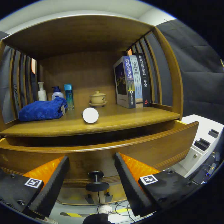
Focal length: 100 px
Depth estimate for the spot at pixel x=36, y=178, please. 0.057 m
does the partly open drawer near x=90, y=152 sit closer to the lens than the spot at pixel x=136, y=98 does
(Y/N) Y
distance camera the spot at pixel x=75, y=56 0.495 m
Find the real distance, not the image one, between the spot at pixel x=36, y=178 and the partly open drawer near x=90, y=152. 0.091 m
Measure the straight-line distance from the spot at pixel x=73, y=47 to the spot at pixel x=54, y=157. 0.576 m
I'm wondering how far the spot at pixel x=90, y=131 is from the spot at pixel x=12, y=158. 0.193 m
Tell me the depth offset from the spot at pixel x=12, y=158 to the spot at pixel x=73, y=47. 0.309 m
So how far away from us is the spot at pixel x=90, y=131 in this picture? 0.217 m
